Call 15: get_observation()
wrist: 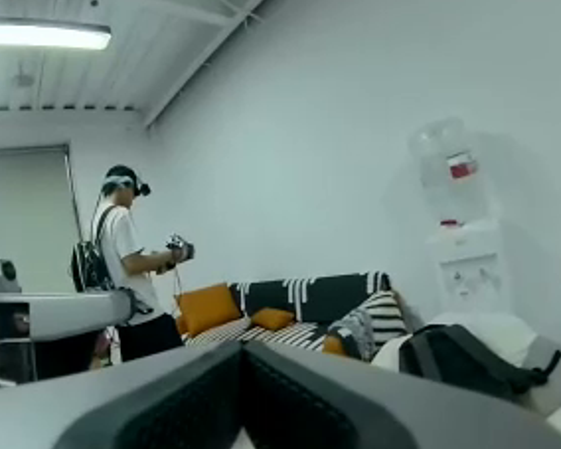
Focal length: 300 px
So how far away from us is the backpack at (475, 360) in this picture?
91 cm

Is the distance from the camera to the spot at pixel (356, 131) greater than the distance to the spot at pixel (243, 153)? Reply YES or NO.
NO

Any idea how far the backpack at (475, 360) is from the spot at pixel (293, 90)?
187 cm

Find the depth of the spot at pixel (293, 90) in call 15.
199 cm

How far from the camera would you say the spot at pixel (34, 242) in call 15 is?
247 cm

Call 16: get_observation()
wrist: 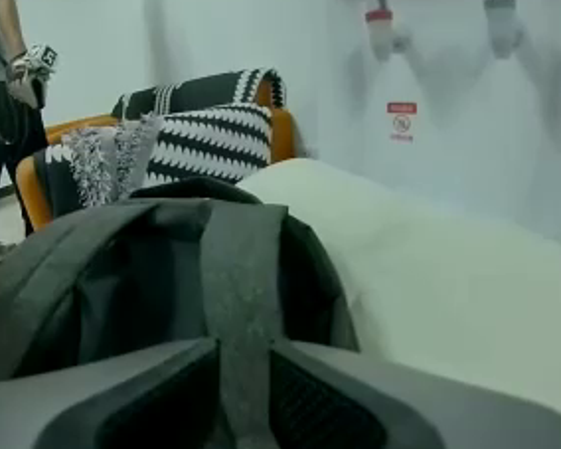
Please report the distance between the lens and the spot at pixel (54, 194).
44 cm

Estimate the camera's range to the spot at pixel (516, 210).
25 cm

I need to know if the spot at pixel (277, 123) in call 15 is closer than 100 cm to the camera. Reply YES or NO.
NO

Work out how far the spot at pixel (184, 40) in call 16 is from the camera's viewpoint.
104 cm

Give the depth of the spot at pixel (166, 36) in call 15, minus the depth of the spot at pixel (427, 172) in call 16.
187 cm

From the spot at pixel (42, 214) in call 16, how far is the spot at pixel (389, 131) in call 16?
59 cm

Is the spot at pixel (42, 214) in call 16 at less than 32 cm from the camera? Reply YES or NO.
NO

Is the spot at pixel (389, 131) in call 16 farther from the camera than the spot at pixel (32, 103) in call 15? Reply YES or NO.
NO

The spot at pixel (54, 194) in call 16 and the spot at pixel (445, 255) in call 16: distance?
57 cm

